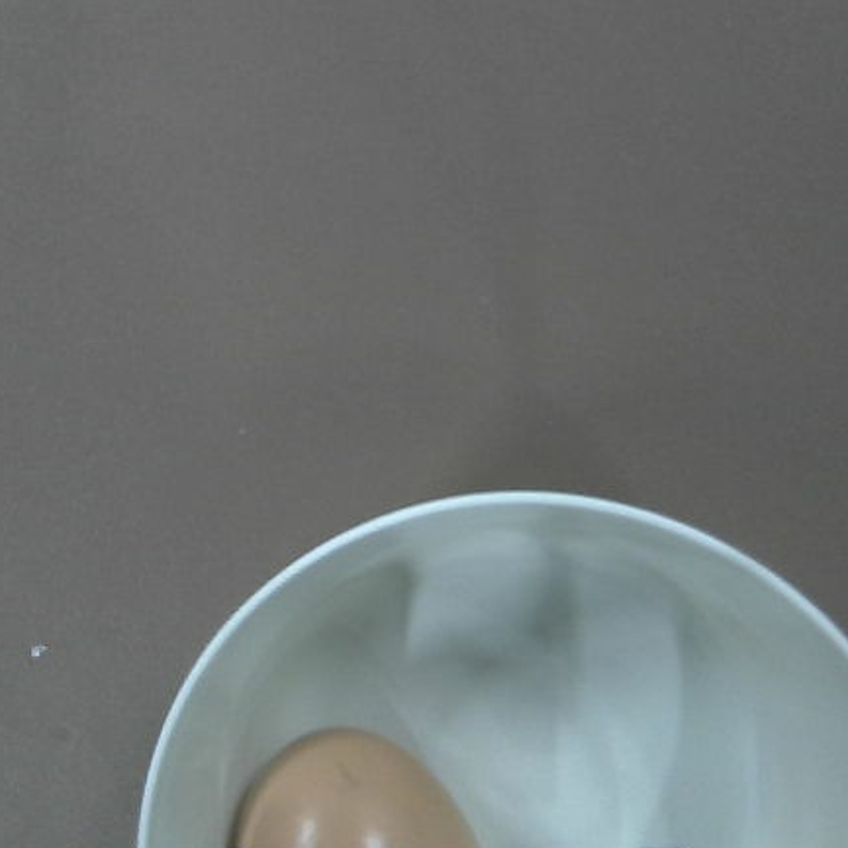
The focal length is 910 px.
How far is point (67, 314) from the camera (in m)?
0.190
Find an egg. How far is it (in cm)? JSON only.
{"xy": [343, 796], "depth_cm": 14.8}
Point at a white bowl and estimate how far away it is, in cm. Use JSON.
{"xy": [617, 692], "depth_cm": 16.7}
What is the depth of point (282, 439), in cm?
18.4
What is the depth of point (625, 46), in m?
0.177
